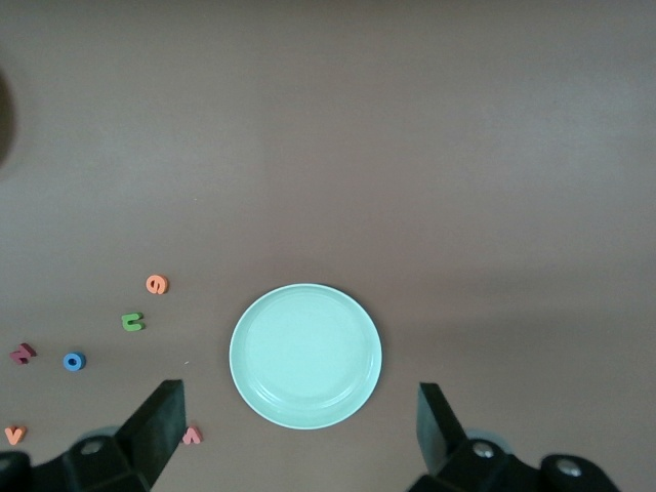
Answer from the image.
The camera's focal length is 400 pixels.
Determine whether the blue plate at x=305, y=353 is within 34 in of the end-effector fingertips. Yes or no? Yes.
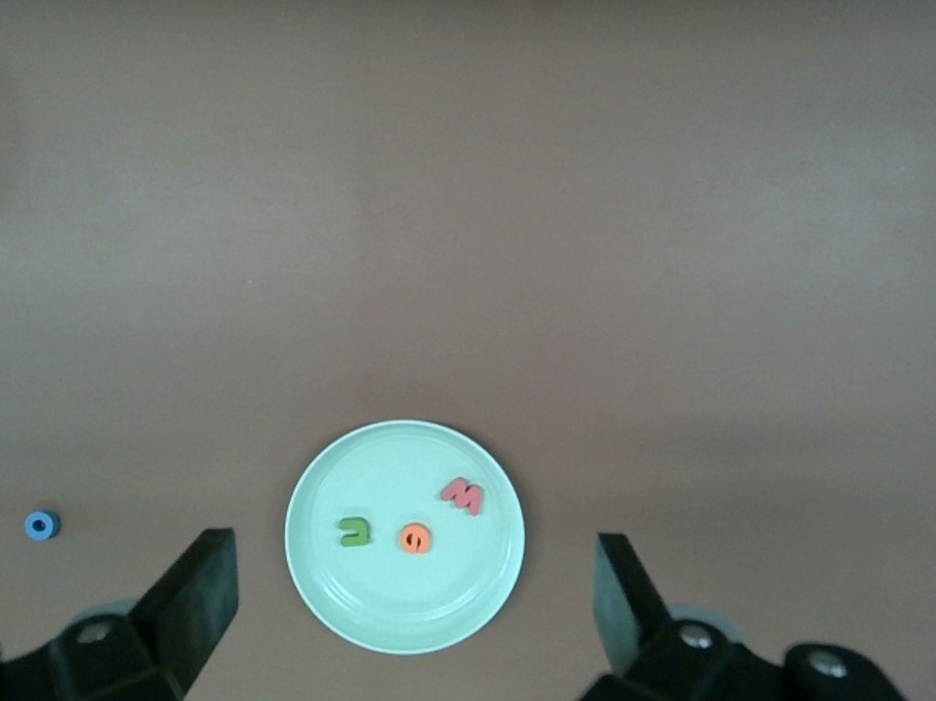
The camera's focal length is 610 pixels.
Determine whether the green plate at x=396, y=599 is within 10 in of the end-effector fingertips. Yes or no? No.
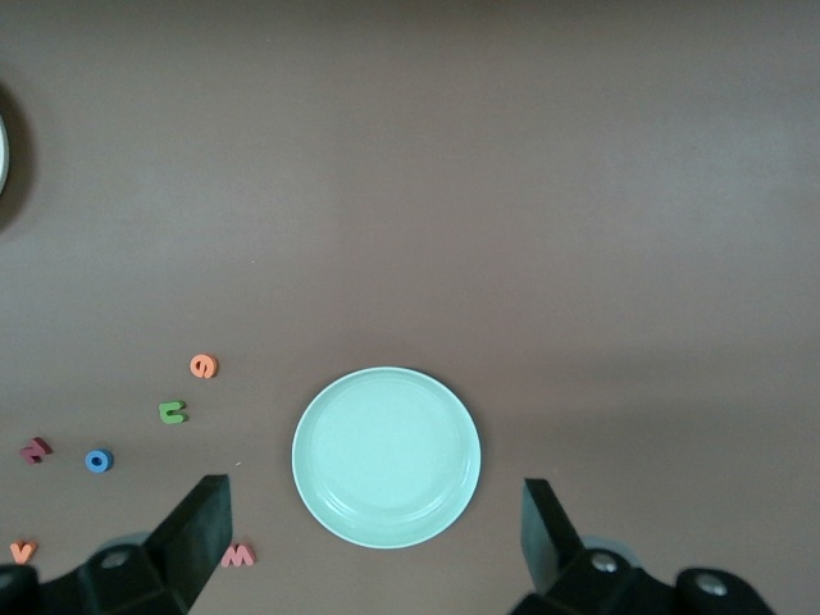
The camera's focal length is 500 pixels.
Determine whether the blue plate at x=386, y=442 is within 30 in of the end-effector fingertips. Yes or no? Yes.
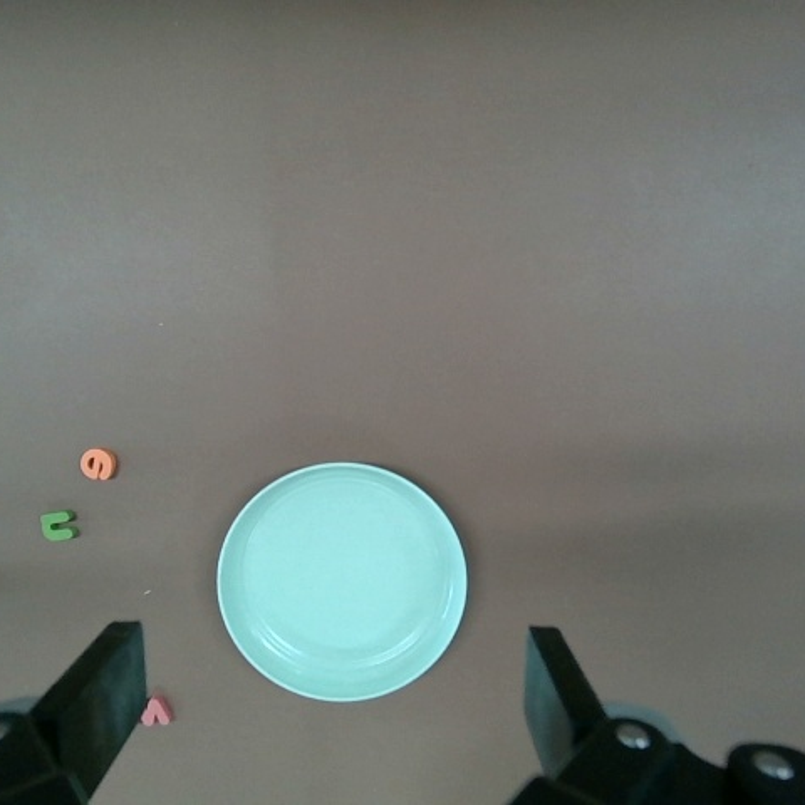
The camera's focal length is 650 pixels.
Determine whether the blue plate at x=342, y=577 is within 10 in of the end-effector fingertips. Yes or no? No.
